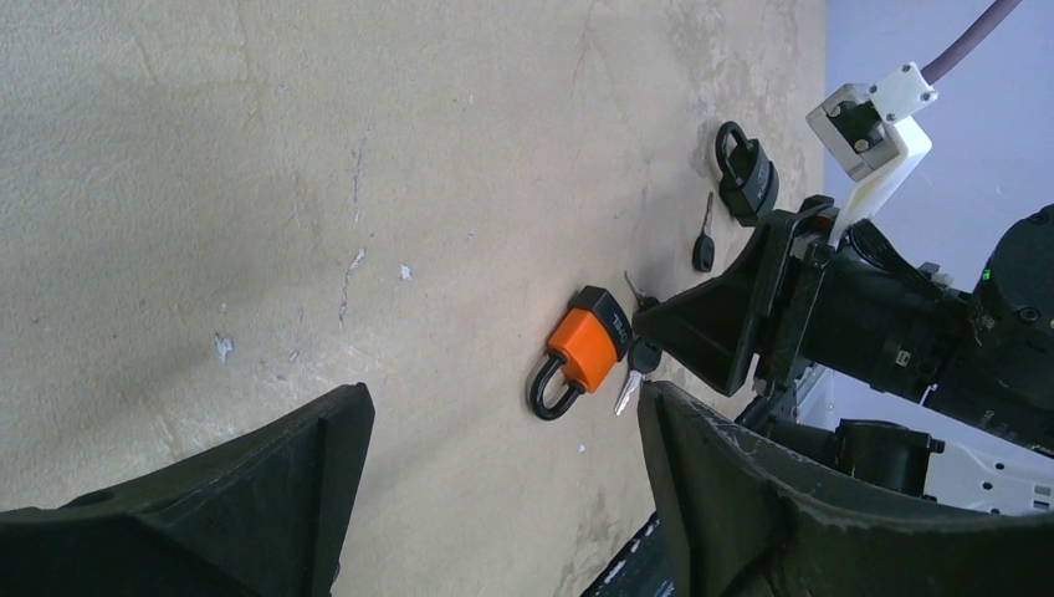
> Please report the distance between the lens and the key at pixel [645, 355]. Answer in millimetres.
353 mm
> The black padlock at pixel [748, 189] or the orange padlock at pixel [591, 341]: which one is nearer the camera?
the orange padlock
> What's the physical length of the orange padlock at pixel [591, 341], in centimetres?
7.3 cm
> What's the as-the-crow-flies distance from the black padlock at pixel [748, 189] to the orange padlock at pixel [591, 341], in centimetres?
22.5 cm
